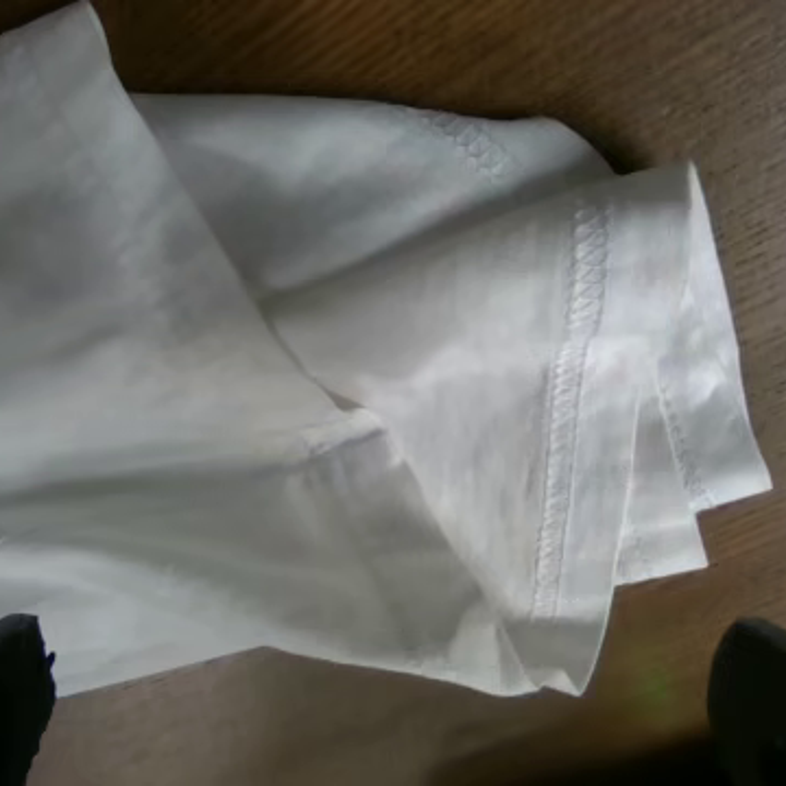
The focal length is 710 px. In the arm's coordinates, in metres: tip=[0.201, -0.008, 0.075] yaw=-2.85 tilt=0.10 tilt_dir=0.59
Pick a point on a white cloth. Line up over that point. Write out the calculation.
White cloth: at (247, 418)
Spot straight below the gripper: (414, 392)
Gap right in the picture ~ -0.041 m
Gap up in the picture ~ -0.011 m
Picture right, in the arm's axes = (cos(yaw), sin(yaw)) = (cos(-2.85), sin(-2.85)) = (-0.958, -0.287)
Picture up, in the arm's axes = (-sin(yaw), cos(yaw)) = (0.287, -0.958)
Move = gap right * picture right + gap up * picture up = -0.041 * (-0.958, -0.287) + (-0.011) * (0.287, -0.958) = (0.036, 0.022) m
Target = tip + move = (0.201, -0.008) + (0.036, 0.022) = (0.237, 0.014) m
Distance to move = sqrt(0.036**2 + 0.022**2) = 0.042 m
Lined up before the move (within 0.02 m)? 0.042 >= 0.02, so no
